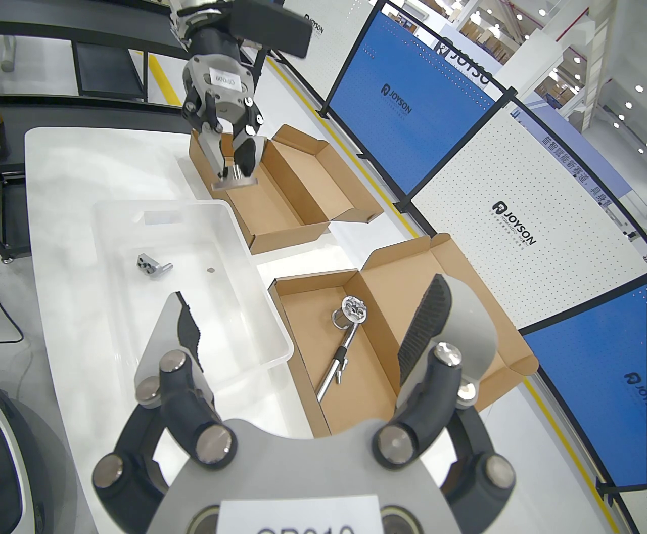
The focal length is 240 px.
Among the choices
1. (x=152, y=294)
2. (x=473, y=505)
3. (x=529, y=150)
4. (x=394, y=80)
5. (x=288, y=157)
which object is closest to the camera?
(x=473, y=505)

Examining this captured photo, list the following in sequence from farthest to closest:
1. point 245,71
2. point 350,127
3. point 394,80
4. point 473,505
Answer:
point 350,127
point 394,80
point 245,71
point 473,505

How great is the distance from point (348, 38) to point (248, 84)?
2836 millimetres

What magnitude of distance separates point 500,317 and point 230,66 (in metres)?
0.644

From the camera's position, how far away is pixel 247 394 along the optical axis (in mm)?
360

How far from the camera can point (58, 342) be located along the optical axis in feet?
0.937

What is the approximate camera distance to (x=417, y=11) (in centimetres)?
262.1

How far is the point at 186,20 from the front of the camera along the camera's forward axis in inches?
9.45

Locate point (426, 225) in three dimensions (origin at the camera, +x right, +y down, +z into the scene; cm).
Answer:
(98.4, -34.8, 211.6)

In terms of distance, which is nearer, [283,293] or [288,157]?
[283,293]

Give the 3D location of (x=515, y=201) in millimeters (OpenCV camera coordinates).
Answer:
(1440, -459, 1657)

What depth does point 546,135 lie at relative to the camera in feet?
5.314

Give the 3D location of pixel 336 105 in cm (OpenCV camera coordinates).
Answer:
(23.0, -167.9, 248.9)

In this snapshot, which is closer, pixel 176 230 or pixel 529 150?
pixel 176 230

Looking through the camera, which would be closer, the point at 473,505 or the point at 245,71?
the point at 473,505

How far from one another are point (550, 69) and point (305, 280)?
10.827 ft

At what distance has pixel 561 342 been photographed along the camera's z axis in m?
1.638

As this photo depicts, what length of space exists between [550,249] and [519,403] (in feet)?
3.512

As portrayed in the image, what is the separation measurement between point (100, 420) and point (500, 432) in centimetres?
188.1

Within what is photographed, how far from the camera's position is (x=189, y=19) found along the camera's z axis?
0.784 ft

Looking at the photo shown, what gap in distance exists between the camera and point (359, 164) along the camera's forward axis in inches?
89.60

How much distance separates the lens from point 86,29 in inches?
20.74

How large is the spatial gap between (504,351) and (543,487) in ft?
5.525
